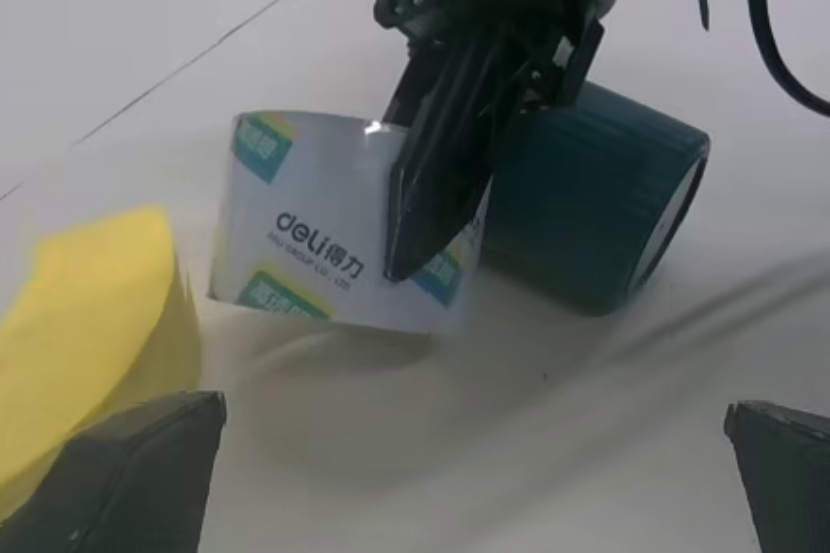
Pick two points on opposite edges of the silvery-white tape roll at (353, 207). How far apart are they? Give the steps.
Actual size ≈ 6.4 cm
Opposite edges: (335, 322), (367, 121)
Size in pixels = √((367 - 335)² + (322 - 121)²) = 204 px
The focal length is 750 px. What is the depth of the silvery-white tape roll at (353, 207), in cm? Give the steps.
Depth = focal length × actual size / size in pixels = 750 × 6.4 / 204 = 23.5 cm
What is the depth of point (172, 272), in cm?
25.3
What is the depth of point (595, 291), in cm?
29.0
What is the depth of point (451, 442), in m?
0.265
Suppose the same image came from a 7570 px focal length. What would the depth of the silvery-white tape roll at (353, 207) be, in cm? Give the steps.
Depth = focal length × actual size / size in pixels = 7570 × 6.4 / 204 = 237.5 cm
